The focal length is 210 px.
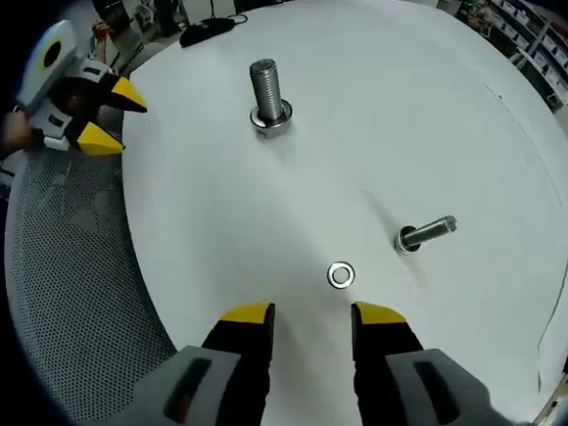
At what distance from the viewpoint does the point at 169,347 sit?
0.441 ft

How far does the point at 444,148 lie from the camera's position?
156 millimetres

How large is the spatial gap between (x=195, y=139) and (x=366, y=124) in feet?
0.552

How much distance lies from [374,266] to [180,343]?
170 mm

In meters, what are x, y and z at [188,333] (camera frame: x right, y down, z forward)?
(-0.081, 0.098, 0.135)

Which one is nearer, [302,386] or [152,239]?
[302,386]

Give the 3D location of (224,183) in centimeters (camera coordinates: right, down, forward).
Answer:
(-5.0, -2.5, 16.7)

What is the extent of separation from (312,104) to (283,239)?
13.4cm

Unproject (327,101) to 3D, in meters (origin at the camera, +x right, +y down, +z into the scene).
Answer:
(0.042, -0.113, 0.183)

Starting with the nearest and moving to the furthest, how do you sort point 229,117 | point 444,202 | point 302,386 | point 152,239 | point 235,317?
point 235,317 → point 302,386 → point 444,202 → point 152,239 → point 229,117

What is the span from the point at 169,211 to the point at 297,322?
0.465 feet

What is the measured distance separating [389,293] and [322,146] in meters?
0.130

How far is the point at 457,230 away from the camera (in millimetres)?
133

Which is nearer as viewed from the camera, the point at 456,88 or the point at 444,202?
the point at 444,202

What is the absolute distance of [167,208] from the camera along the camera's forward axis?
168 millimetres

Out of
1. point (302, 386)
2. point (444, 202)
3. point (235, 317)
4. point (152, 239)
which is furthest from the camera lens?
point (152, 239)

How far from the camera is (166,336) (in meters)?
0.137

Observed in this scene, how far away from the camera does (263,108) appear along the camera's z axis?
14.9cm

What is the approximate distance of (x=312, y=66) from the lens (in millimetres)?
204

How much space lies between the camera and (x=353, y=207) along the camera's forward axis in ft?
0.492

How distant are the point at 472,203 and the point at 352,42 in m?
0.276

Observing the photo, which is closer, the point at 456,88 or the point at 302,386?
the point at 302,386

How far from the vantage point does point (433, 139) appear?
0.160m
